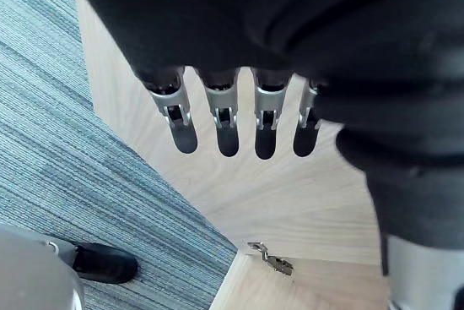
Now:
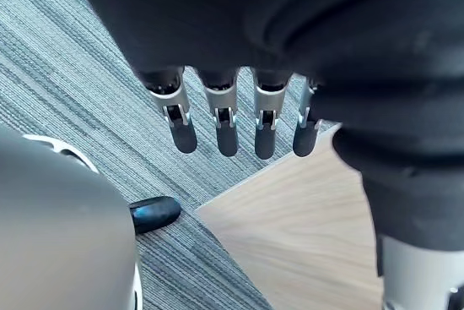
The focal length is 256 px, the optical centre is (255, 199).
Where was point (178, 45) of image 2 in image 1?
on the gripper
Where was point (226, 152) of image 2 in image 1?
on the gripper
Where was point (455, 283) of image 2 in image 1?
on the gripper
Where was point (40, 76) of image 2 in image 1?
out of view
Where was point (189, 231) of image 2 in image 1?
[99, 144]
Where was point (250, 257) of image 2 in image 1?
[151, 138]
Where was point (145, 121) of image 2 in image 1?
[31, 25]
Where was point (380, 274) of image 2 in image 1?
on the gripper
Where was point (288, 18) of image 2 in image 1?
on the gripper
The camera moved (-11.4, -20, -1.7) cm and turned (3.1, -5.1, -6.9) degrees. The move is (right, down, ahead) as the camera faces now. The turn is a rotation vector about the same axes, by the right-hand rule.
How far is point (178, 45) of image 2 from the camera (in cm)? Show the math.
Same point in image 1: it moves with the camera, so can't triangulate
Estimated depth ~ 6.2 cm
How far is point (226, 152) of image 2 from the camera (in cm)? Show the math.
Same point in image 1: it moves with the camera, so can't triangulate
Estimated depth ~ 18.4 cm
